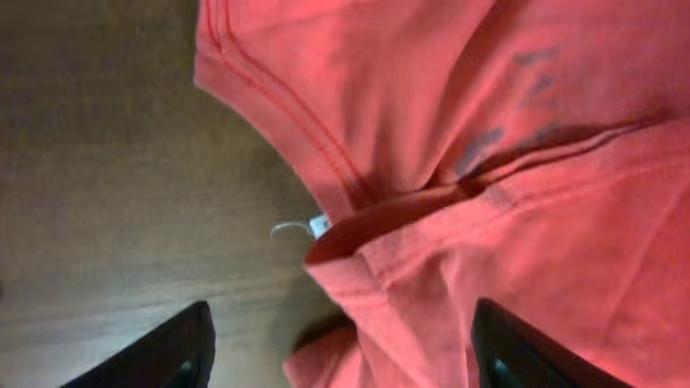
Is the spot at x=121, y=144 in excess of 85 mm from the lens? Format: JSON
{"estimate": true}
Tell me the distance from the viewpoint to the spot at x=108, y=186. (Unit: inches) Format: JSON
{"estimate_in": 6.0}
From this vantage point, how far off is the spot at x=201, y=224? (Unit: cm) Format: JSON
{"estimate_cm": 15.7}
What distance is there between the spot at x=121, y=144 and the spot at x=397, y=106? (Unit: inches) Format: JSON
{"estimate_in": 4.7}
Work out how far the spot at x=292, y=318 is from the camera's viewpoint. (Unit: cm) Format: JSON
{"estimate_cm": 16.6}
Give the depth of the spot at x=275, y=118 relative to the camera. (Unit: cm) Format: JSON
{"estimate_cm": 14.9}
